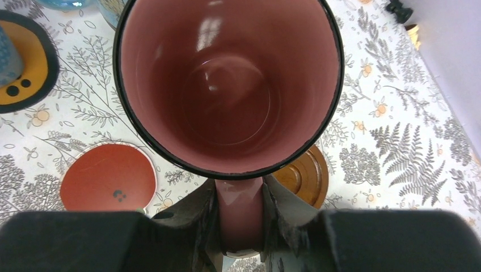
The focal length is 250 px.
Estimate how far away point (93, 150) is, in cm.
23.6
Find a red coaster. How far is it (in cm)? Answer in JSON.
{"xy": [109, 182], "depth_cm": 23.9}
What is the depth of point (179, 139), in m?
0.112
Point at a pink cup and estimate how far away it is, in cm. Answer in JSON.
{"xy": [229, 65], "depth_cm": 14.2}
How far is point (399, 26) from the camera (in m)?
0.349
